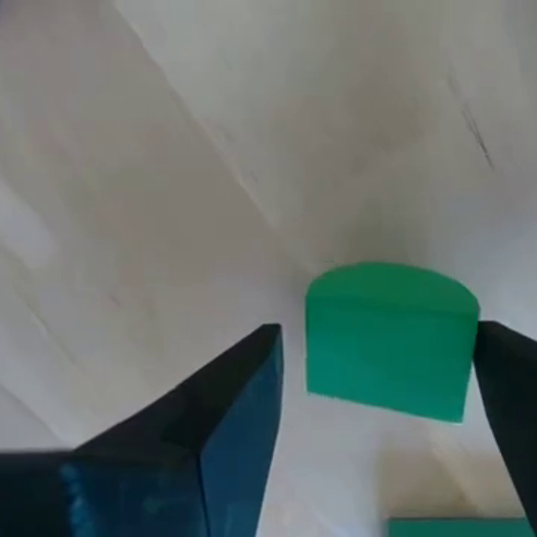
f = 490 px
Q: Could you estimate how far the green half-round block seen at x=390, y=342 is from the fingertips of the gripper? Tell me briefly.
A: 3 mm from the fingertips.
